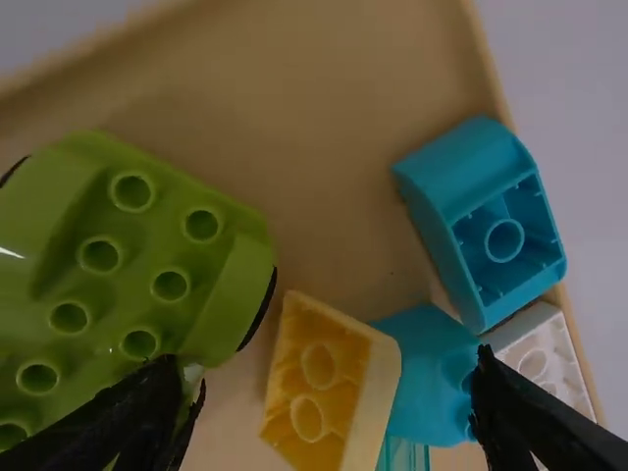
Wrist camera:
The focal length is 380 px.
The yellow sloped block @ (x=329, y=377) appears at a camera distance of 106 millimeters.
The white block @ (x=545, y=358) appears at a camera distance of 139 millimeters.
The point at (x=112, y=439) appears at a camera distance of 66 millimeters.
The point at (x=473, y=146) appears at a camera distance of 110 millimeters.
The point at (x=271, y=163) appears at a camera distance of 110 millimeters.
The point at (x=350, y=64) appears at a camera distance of 108 millimeters.
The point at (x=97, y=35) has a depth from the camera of 91 millimeters.
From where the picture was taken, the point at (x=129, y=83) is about 96 millimeters away.
